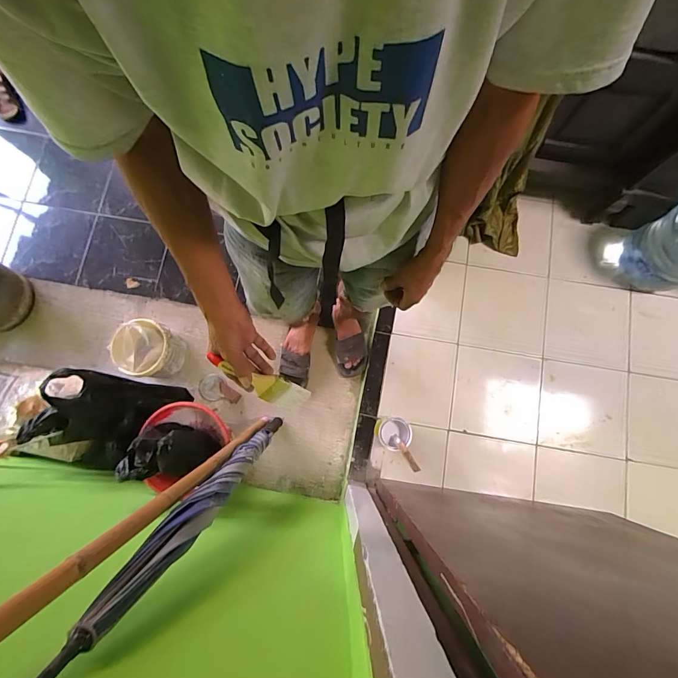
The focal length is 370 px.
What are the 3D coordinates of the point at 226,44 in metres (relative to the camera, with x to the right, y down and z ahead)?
(-0.060, -0.156, 0.200)

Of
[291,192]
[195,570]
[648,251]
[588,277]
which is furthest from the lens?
[588,277]

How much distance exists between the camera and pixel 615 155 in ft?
3.99

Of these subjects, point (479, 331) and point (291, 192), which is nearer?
point (291, 192)

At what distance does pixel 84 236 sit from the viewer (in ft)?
4.77

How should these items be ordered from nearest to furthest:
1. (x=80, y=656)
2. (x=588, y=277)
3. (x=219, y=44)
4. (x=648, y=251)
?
(x=219, y=44) → (x=80, y=656) → (x=648, y=251) → (x=588, y=277)

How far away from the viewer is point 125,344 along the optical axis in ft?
3.81

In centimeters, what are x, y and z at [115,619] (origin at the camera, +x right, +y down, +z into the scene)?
(-26.0, 32.7, 43.0)

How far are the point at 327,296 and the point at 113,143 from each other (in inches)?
14.07

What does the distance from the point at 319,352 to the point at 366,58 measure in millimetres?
1177

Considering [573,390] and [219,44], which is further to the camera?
[573,390]

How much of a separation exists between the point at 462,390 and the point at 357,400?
375 millimetres

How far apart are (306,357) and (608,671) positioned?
1.07m

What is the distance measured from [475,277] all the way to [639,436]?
2.896ft

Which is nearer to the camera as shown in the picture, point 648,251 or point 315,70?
point 315,70

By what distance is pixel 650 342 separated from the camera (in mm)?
1554

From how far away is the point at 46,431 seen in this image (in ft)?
3.59

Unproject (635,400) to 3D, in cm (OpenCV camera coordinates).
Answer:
(118.6, 24.8, 149.6)

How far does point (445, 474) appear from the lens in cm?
126.7

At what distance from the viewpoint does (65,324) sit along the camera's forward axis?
1.40 m

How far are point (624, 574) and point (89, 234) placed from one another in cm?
198.4

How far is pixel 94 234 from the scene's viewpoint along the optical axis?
1456 millimetres

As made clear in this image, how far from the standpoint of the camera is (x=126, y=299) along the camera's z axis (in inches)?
54.52
